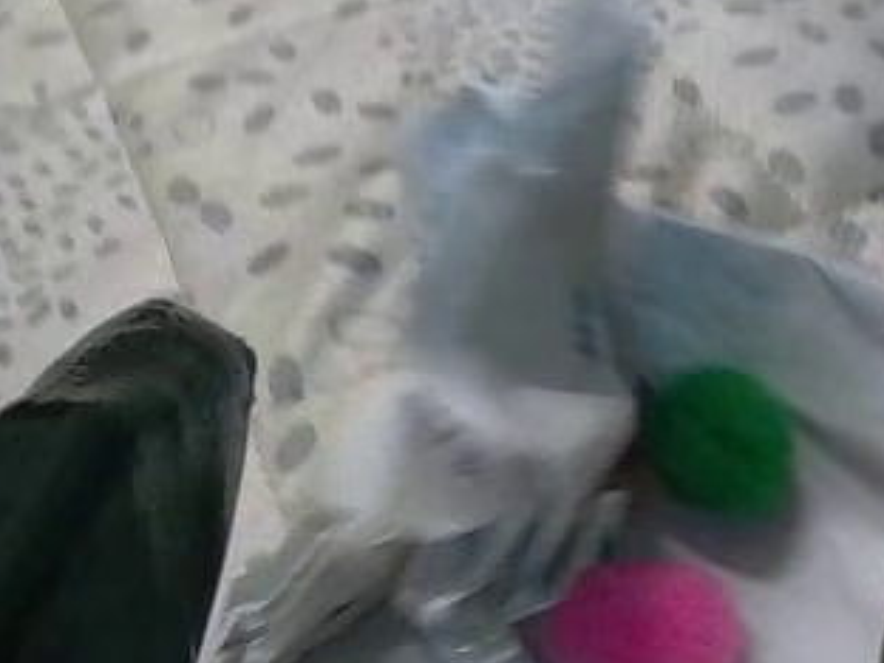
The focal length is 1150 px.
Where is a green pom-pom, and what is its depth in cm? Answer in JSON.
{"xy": [721, 437], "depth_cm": 13.6}
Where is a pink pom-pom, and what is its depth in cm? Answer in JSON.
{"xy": [638, 636], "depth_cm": 12.3}
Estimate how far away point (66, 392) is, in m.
0.077
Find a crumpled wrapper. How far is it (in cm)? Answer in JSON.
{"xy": [485, 471], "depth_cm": 12.6}
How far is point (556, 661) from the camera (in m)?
0.123
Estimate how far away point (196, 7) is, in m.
0.245
